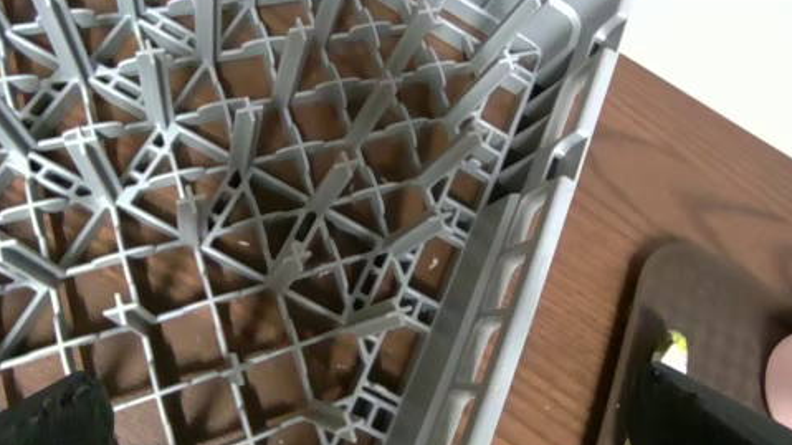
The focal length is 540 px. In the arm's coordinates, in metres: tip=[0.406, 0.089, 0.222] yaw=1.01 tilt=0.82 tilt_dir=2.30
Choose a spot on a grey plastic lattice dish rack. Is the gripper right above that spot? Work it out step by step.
Grey plastic lattice dish rack: at (210, 126)
Going straight down, the gripper lands at: (242, 387)
Gap right in the picture ≈ -0.031 m
Gap up in the picture ≈ 0.153 m
Picture right, in the arm's axes = (cos(yaw), sin(yaw)) = (cos(1.01), sin(1.01)) = (0.532, 0.847)
Picture up, in the arm's axes = (-sin(yaw), cos(yaw)) = (-0.847, 0.532)
Move = gap right × picture right + gap up × picture up = -0.031 × (0.532, 0.847) + 0.153 × (-0.847, 0.532) = (-0.146, 0.055) m
Goal = tip + move = (0.406, 0.089) + (-0.146, 0.055) = (0.260, 0.144) m
Length of the move = √((-0.146)² + 0.055²) = 0.156 m
Lined up (within 0.02 m)? 0.156 ≥ 0.02, so no
